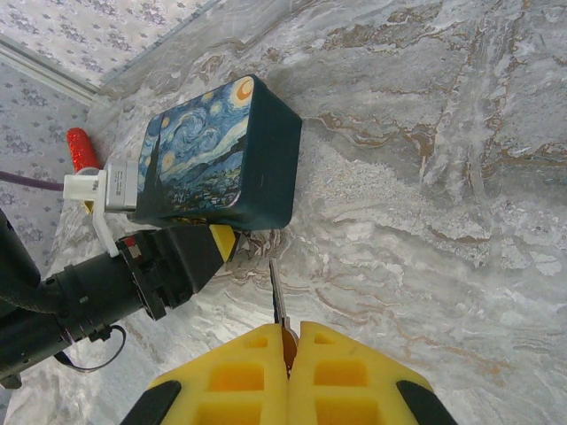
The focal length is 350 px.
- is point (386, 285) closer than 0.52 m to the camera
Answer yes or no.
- Yes
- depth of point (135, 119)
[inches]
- The camera is 24.2 in from point (135, 119).
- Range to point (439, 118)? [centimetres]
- Roughly 27.0 cm from the viewpoint.
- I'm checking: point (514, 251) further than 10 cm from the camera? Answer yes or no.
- Yes
